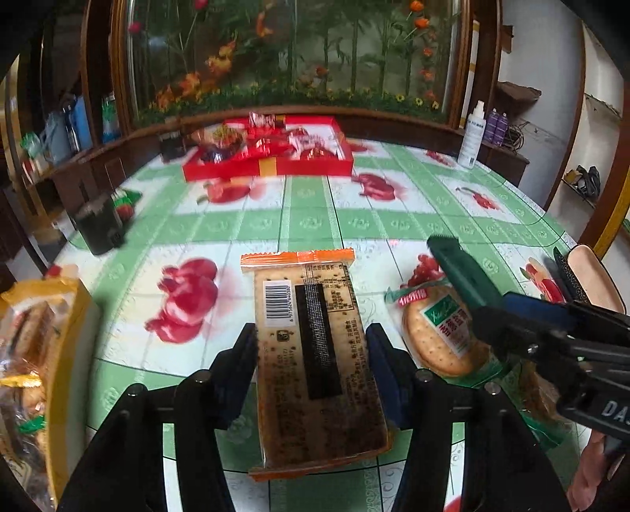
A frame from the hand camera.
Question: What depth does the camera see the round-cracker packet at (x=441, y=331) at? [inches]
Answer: 5.7 inches.

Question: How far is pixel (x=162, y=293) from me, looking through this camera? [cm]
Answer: 18.0 centimeters.

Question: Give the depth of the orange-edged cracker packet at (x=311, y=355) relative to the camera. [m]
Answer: 0.107 meters.

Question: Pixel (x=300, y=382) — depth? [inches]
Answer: 3.9 inches.

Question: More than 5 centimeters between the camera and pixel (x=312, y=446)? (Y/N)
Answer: Y.

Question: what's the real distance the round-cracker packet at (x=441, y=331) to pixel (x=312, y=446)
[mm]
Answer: 112 millimeters.

